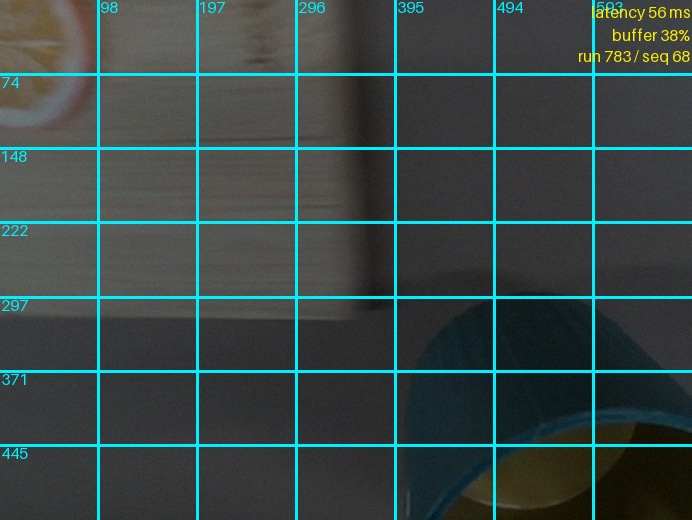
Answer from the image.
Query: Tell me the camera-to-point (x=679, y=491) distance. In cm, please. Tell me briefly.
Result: Roughly 20 centimeters from the viewpoint.
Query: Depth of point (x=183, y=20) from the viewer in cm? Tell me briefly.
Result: 26 centimeters from the camera.
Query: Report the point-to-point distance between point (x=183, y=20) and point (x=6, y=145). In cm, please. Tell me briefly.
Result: Close to 8 centimeters.
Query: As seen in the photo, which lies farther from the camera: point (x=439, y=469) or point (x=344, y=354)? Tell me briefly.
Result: Point (x=344, y=354) is further.
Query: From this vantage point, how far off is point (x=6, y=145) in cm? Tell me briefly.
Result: That's 29 centimeters.
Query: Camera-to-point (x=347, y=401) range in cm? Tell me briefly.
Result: The camera is 30 centimeters from point (x=347, y=401).
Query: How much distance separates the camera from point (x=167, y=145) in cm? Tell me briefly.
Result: 27 centimeters from the camera.
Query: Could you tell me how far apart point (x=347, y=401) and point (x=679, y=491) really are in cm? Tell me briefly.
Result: 13 centimeters
